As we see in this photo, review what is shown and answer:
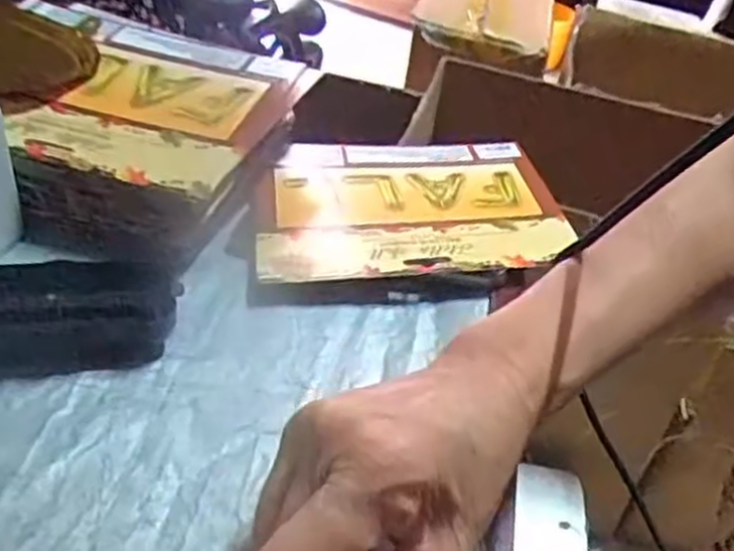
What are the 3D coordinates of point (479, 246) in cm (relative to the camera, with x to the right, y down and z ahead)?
(6.9, -1.8, 45.8)

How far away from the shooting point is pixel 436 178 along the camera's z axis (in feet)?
1.731

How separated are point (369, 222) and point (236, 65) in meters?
0.148

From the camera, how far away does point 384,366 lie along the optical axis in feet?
1.325

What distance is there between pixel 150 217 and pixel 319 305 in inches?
4.17

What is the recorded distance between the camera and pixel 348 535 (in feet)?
0.771

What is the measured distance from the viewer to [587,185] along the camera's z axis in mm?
1443

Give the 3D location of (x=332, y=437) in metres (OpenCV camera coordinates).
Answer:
(-0.011, 0.053, 0.251)

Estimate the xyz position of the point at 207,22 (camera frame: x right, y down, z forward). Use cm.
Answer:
(-27.5, -44.2, 138.9)

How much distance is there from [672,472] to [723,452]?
75mm

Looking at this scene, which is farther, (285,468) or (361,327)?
(361,327)

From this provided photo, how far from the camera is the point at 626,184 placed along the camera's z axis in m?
1.463

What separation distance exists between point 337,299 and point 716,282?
0.670ft

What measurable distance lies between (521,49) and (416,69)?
0.198 meters

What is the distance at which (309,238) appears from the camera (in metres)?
0.463

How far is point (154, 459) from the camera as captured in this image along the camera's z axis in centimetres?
34.2

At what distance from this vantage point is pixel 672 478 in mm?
1025

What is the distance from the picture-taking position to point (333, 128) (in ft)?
4.139

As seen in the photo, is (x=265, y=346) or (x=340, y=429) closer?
(x=340, y=429)

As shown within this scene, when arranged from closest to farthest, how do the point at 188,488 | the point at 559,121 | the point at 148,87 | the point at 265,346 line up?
the point at 188,488, the point at 265,346, the point at 148,87, the point at 559,121

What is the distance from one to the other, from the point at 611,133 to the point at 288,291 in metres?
1.090

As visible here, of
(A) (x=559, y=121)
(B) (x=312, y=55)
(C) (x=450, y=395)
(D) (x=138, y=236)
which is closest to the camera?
(C) (x=450, y=395)

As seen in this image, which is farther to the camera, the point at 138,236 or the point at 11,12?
the point at 11,12
